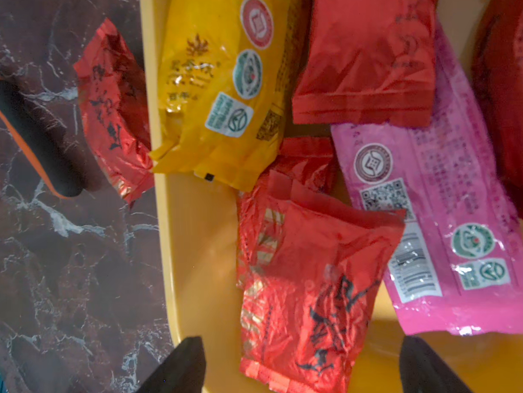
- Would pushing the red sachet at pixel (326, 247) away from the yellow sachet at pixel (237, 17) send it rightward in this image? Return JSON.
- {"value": "yes"}
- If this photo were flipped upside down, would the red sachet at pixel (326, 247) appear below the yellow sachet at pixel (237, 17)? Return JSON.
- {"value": "no"}
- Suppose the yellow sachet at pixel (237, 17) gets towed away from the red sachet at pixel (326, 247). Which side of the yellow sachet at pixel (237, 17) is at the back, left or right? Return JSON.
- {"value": "right"}
